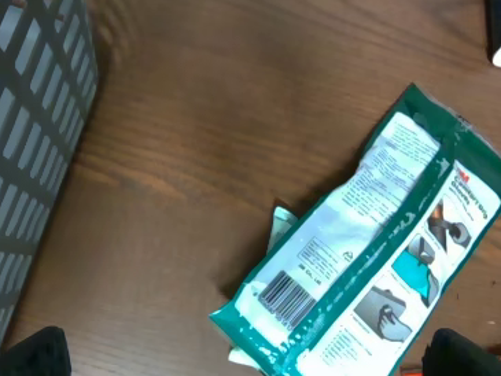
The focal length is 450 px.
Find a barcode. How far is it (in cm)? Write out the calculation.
Pixel: (284, 297)
Opposite edges: (268, 284), (303, 316)
Span in pixels = sqrt((303 - 268)**2 + (316 - 284)**2) = 47 px
True span ~ 3.6 cm
Depth = focal length * true span / span in pixels = 450 * 3.6 / 47 = 34.5 cm
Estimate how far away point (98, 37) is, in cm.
41.1
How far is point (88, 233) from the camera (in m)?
0.38
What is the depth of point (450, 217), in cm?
38.0
